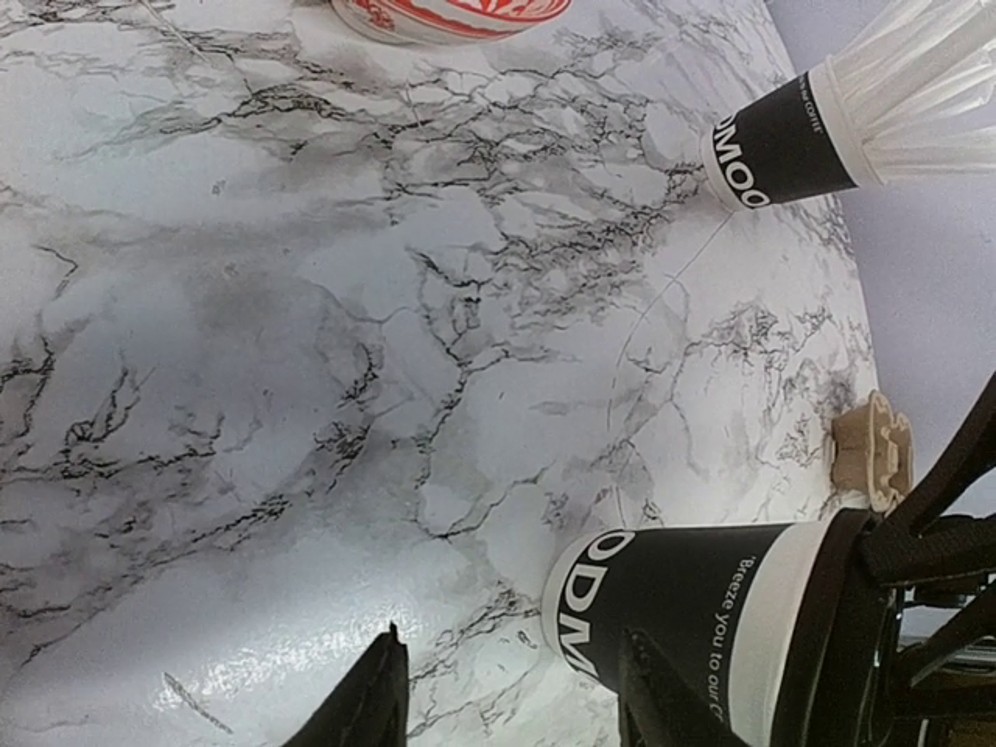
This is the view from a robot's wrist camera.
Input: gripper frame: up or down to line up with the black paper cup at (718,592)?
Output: It's down in the gripper's frame.
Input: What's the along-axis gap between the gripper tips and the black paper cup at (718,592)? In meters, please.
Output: Looks like 0.038 m.
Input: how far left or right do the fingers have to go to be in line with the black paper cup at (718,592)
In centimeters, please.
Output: Best guess: 6.1 cm right.
